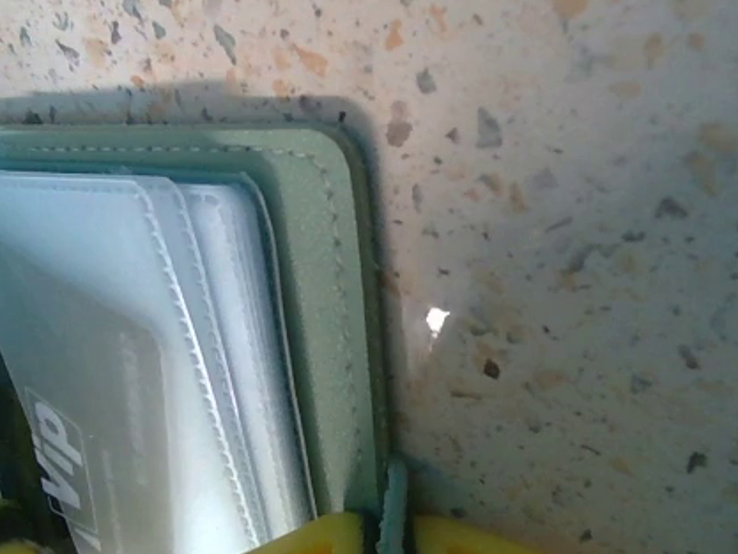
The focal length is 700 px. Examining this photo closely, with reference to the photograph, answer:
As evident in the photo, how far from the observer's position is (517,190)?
0.217 ft

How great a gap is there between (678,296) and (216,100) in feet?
0.18

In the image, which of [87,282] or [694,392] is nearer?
[694,392]

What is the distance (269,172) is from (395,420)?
34 millimetres

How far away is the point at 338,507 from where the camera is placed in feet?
0.29

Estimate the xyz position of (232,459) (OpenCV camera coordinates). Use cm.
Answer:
(-1.8, 2.3, 8.9)

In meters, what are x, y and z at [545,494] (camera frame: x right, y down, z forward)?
(0.020, 0.025, 0.077)

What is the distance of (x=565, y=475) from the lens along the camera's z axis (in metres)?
0.07

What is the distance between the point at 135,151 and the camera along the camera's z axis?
8.9 centimetres

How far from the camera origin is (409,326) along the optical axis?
0.08 meters

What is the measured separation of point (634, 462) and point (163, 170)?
0.202ft

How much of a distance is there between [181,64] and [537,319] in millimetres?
51

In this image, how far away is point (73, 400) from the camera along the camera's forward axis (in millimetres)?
103

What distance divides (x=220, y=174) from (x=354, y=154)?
0.02 m

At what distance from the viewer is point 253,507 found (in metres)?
0.09

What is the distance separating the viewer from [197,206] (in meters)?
0.08

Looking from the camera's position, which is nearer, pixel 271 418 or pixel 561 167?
pixel 561 167

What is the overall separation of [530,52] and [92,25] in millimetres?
58

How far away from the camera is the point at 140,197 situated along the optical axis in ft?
0.26

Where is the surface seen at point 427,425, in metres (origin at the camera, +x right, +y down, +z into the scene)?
(0.007, 0.018, 0.083)
